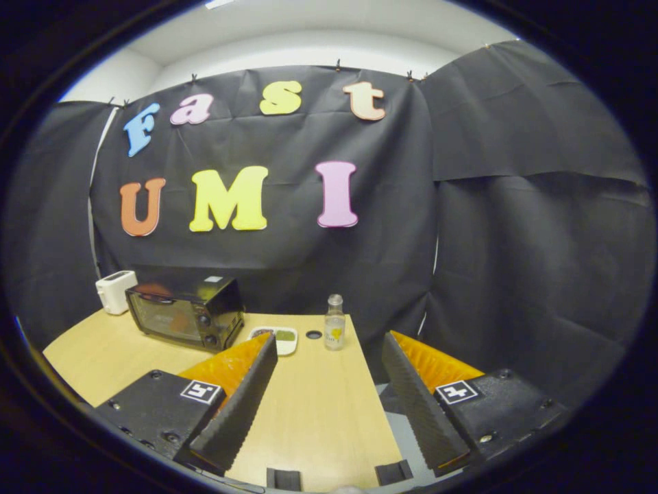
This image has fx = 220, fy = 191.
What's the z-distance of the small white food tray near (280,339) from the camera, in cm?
It's about 62.2 cm away.

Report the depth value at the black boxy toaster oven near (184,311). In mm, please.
Approximately 484 mm.

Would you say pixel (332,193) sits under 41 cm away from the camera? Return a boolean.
False

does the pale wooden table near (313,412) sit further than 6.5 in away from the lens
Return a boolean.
True

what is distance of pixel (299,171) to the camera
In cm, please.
That's 85.4 cm.

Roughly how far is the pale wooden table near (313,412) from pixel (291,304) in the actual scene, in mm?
My estimate is 598 mm.

